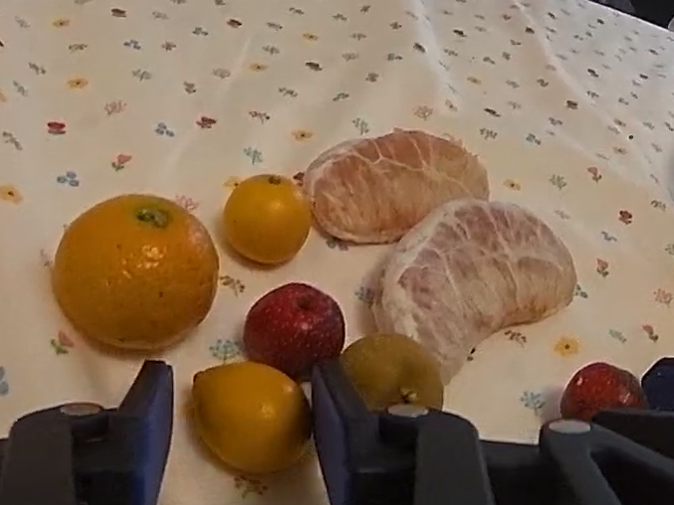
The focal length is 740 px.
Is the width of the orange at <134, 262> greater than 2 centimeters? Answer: yes
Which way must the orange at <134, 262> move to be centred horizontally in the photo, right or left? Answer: right
